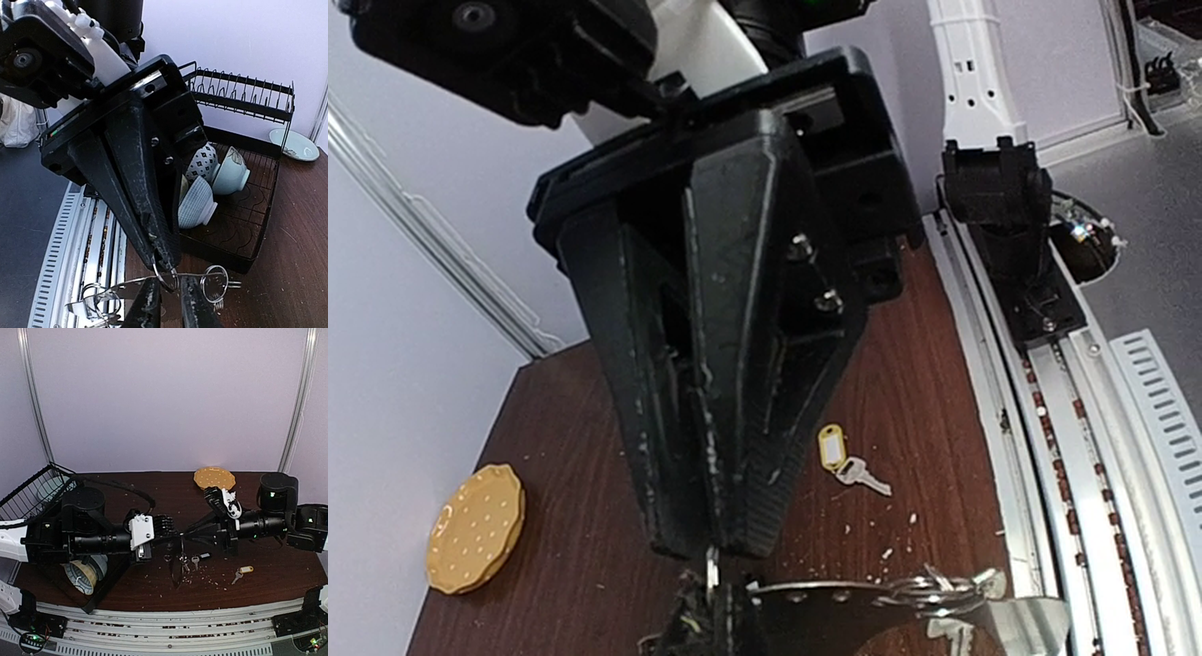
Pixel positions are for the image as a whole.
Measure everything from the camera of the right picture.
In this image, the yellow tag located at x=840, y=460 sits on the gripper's right.
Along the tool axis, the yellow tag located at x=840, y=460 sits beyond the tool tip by 29.0 cm.
